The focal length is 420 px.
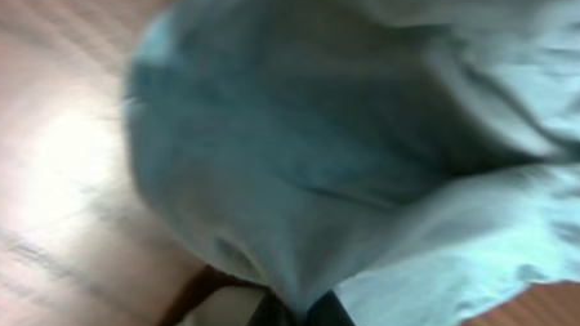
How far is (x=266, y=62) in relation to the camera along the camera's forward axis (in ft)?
0.48

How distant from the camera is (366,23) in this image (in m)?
0.14

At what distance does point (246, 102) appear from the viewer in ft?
0.49

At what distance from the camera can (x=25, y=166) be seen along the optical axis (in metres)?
0.14

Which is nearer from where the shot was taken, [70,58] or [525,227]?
[70,58]

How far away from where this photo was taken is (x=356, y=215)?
0.548ft

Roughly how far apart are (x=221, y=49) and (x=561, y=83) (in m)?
0.13

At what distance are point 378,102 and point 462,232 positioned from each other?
0.07 m

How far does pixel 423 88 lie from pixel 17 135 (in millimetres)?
143

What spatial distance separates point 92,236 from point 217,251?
4.7 cm

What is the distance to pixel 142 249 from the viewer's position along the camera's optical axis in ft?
0.54

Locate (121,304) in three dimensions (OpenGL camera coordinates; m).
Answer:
(-0.068, -0.058, -0.173)

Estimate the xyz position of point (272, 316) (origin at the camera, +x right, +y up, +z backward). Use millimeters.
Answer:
(-3, -27, -74)

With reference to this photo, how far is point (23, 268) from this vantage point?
0.16 m

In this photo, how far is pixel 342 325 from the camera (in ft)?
0.23

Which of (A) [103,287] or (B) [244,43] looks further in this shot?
(A) [103,287]

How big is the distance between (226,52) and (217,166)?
4.1 cm

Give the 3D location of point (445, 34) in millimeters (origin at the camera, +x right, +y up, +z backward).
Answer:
(56, 46, -148)

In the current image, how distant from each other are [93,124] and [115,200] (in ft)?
0.10

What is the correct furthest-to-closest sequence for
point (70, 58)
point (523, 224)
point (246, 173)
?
1. point (523, 224)
2. point (246, 173)
3. point (70, 58)

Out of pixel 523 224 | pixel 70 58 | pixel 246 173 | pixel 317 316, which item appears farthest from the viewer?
pixel 523 224

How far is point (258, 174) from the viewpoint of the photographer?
6.19 inches
